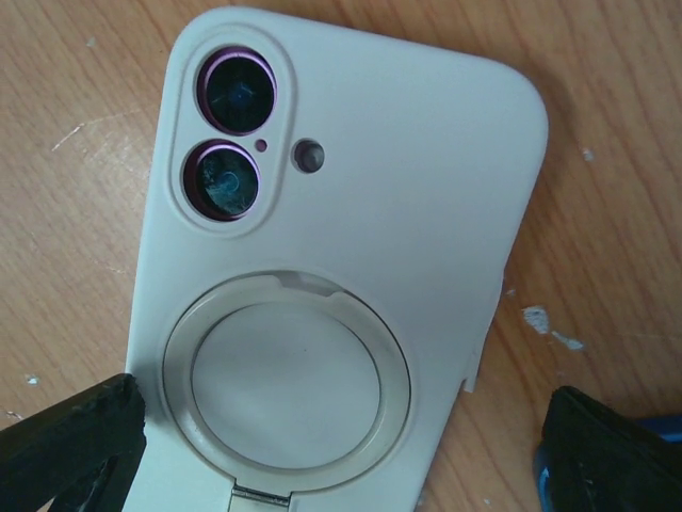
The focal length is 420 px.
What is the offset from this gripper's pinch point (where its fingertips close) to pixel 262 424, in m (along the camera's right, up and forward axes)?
(-0.020, -0.007, 0.001)

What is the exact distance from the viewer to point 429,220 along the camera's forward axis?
8.0 cm

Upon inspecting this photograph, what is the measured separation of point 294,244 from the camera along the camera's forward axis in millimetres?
85

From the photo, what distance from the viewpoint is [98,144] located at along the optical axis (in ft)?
0.336

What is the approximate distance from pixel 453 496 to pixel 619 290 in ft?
0.225

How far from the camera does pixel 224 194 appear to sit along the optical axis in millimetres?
86

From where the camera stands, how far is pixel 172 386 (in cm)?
9.6

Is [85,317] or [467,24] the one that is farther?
[85,317]

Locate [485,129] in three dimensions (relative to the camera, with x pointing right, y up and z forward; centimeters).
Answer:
(2.6, 2.2, 7.4)

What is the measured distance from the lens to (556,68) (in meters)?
0.082

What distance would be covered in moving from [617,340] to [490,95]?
6.3cm

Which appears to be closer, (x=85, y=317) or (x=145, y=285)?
(x=145, y=285)

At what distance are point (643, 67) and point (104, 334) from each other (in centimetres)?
14.3

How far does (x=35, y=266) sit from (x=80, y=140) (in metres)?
0.040

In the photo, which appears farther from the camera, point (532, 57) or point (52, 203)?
point (52, 203)

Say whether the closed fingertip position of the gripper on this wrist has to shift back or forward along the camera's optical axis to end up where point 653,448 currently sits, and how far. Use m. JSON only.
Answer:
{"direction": "back", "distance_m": 0.028}

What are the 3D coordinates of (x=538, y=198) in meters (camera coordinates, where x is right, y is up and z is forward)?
(0.042, 0.012, 0.089)

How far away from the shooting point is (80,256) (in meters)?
0.112

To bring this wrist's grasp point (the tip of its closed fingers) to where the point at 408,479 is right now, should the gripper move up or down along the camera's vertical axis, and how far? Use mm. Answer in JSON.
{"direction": "down", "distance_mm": 20}

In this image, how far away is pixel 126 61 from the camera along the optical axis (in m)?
0.096

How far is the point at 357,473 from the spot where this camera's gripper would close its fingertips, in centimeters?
1.9

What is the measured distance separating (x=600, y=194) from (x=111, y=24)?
114 mm

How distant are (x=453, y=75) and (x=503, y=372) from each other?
69mm

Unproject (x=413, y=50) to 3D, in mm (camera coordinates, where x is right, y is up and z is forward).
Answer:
(13, 36, 73)

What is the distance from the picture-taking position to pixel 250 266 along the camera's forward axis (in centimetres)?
8.8
